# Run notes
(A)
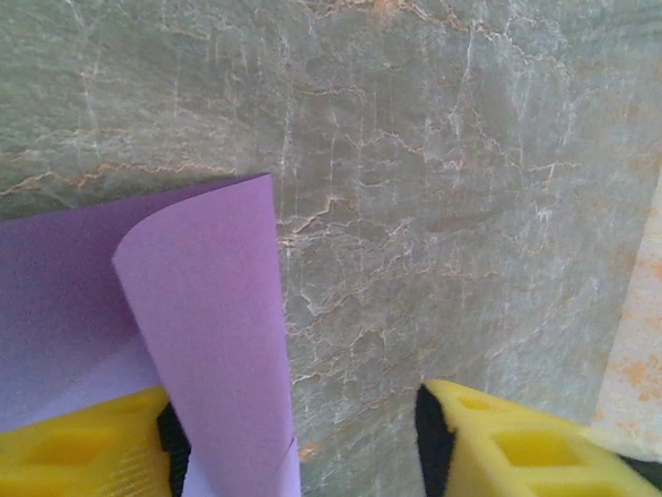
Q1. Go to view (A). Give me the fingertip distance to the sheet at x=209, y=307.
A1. 3.6cm

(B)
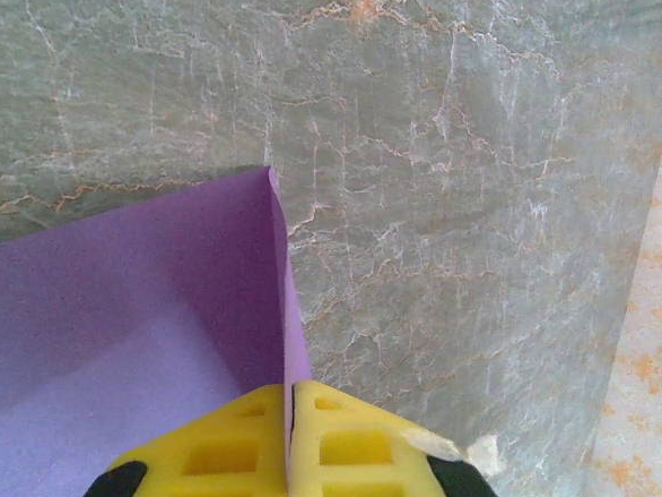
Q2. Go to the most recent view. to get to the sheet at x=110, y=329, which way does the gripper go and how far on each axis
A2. 4.7cm to the left, 0.5cm up, 1.8cm forward

